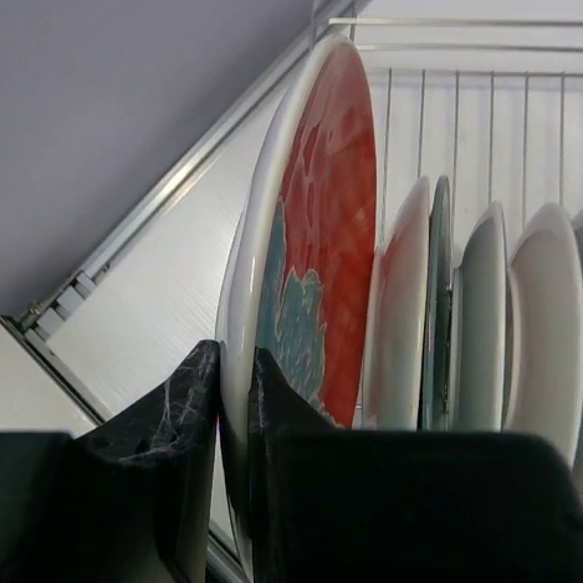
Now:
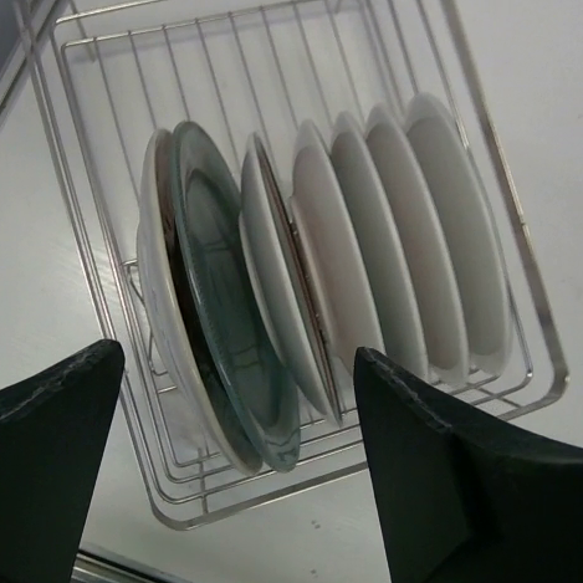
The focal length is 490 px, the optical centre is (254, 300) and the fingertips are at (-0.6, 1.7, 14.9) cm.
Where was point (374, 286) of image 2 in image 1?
out of view
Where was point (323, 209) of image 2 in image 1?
[553, 301]
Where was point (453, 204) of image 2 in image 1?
out of view
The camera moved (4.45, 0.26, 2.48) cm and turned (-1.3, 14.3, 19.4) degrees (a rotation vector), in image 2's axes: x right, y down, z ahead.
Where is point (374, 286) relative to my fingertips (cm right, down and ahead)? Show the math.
In image 1: out of view, so can't triangulate
Estimated depth ≈ 25.0 cm
Right of the camera = (x - centre x) * depth / focal length = (374 - 254) * 25.0 / 490 = 6.1 cm
Down from the camera = (y - centre y) * depth / focal length = (286 - 300) * 25.0 / 490 = -0.7 cm
From the fingertips = (right, down, depth) - fingertips = (6.1, -0.7, 25.0) - (-0.6, 1.7, 14.9) = (6.7, -2.4, 10.1) cm
If I closed now, would that point be between the fingertips? no
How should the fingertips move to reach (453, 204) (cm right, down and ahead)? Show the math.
In image 1: out of view, so can't triangulate
Estimated depth ≈ 25.1 cm
Right of the camera = (x - centre x) * depth / focal length = (453 - 254) * 25.1 / 490 = 10.2 cm
Down from the camera = (y - centre y) * depth / focal length = (204 - 300) * 25.1 / 490 = -4.9 cm
From the fingertips = (right, down, depth) - fingertips = (10.2, -4.9, 25.1) - (-0.6, 1.7, 14.9) = (10.8, -6.6, 10.2) cm
If I closed now, would that point be between the fingertips? no
